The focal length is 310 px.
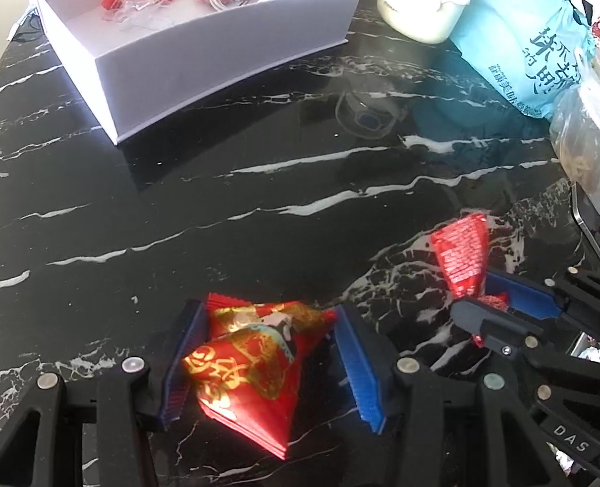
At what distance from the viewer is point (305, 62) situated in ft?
0.691

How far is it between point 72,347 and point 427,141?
0.255 m

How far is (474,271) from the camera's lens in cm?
14.3

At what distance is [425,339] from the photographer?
0.478 ft

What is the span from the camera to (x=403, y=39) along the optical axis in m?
0.276

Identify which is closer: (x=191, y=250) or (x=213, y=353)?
(x=213, y=353)

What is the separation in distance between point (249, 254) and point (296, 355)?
0.194 feet

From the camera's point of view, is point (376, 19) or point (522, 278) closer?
point (522, 278)

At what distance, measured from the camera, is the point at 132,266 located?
12.5 cm

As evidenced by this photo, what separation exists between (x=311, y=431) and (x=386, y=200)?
130mm

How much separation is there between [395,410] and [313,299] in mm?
77

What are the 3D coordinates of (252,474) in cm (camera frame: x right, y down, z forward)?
(-1.7, 10.1, 10.3)

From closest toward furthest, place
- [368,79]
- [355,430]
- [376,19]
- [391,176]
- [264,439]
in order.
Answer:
[264,439]
[355,430]
[391,176]
[368,79]
[376,19]

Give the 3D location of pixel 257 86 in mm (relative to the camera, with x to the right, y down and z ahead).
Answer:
(-28, -107, 187)

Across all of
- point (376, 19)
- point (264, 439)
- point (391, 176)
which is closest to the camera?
point (264, 439)

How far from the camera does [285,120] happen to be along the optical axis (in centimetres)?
17.9

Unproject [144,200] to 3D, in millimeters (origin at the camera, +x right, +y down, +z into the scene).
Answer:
(-78, -21, 138)

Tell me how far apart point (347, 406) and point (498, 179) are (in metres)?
0.212

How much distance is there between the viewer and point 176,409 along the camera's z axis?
7.3 centimetres

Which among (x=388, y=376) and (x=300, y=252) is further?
(x=300, y=252)

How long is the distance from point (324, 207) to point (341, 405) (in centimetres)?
10.1

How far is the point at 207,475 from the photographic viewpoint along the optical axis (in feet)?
0.322

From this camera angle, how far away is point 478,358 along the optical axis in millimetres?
148
